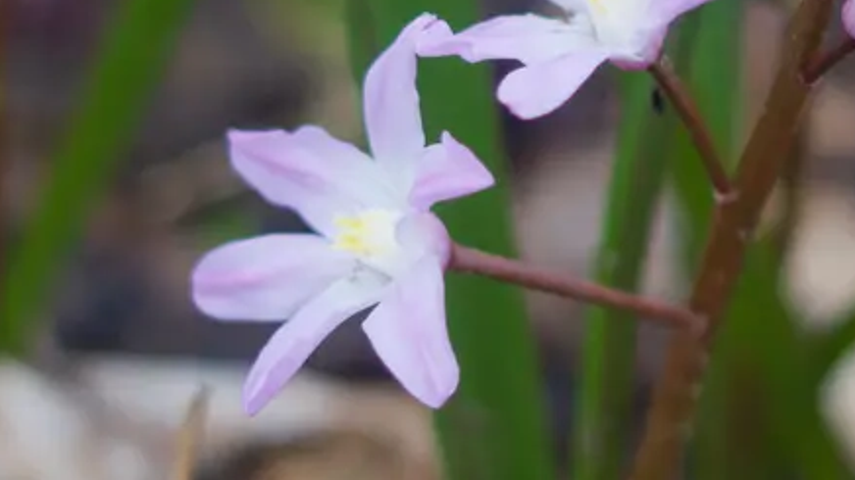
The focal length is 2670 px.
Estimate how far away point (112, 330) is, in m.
0.278
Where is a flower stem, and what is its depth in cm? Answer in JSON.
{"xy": [712, 292], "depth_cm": 19.3}
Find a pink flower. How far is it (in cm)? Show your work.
Position in the image: (352, 236)
Opposite edges: (253, 412), (430, 16)
Apparent size = sqrt((430 - 253)^2 + (412 - 16)^2) = 434 px
Actual size ≈ 3.0 cm
Depth = focal length * actual size / apparent size = 2670 * 3.0 / 434 = 18.5 cm
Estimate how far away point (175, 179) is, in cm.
30.7
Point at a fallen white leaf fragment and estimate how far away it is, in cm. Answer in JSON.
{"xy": [99, 432], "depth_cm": 24.9}
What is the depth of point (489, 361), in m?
0.210
